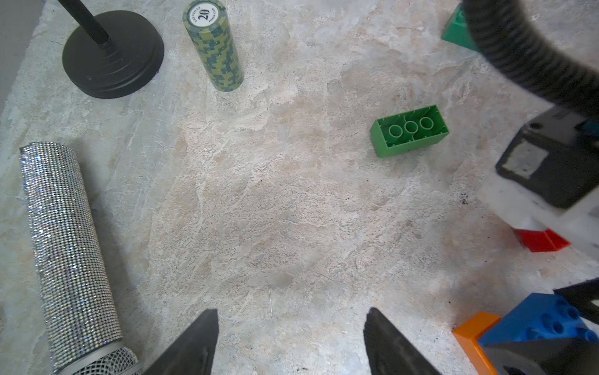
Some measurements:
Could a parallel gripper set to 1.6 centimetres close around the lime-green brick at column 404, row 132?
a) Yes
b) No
b)

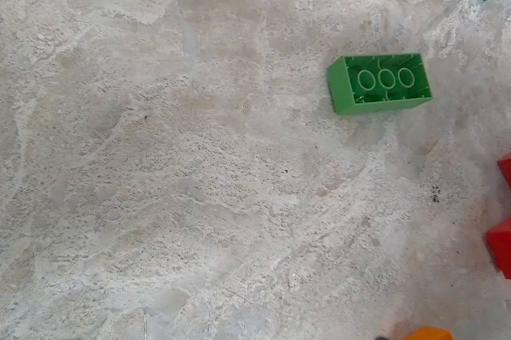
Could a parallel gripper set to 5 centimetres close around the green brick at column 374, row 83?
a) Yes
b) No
a)

